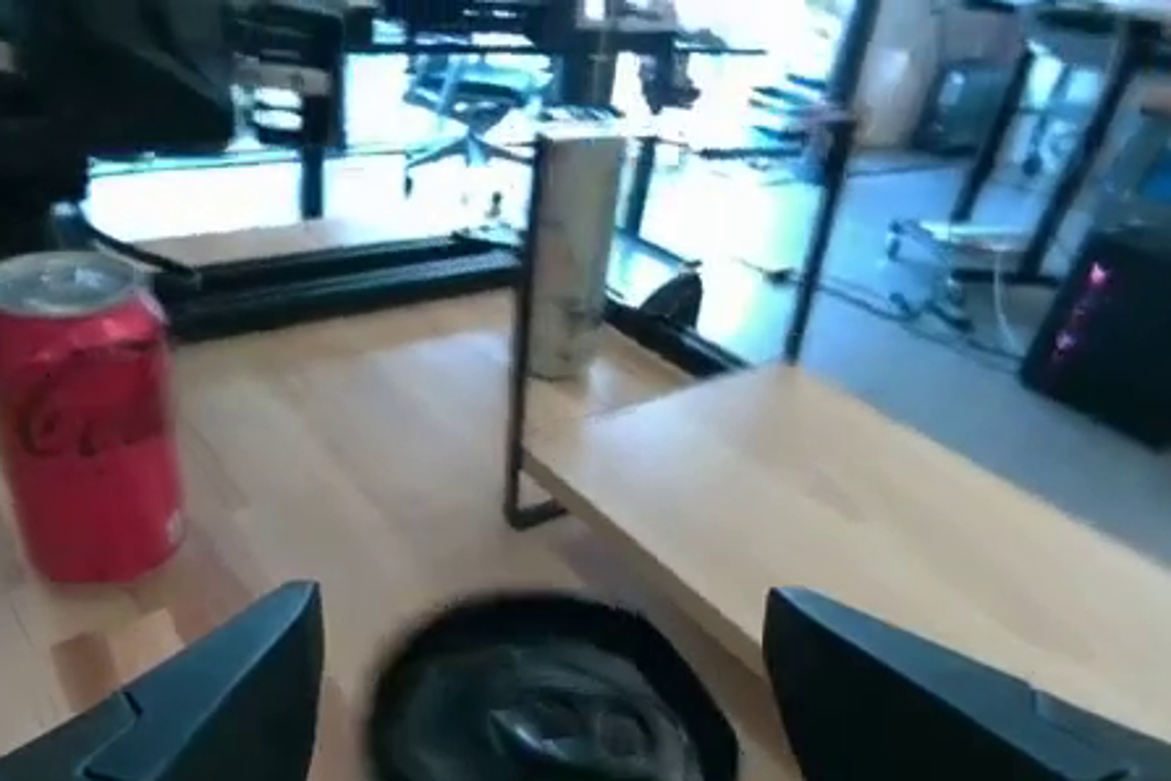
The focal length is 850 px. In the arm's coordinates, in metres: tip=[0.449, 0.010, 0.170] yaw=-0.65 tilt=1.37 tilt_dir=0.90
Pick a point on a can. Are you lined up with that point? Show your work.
Can: at (69, 355)
Going straight down, the gripper lands at: (553, 707)
Error right in the image ≈ -0.151 m
Error up in the image ≈ 0.183 m
Image right, in the arm's axes = (cos(yaw), sin(yaw)) = (cos(-0.65), sin(-0.65)) = (0.796, -0.605)
Image up, in the arm's axes = (-sin(yaw), cos(yaw)) = (0.605, 0.796)
Move = error right · image right + error up · image up = -0.151 · (0.796, -0.605) + 0.183 · (0.605, 0.796) = (-0.009, 0.237) m
Goal = tip + move = (0.449, 0.010) + (-0.009, 0.237) = (0.440, 0.247) m
Distance to move = √((-0.009)² + 0.237²) = 0.237 m
Lined up (within 0.02 m)? 0.237 ≥ 0.02, so no
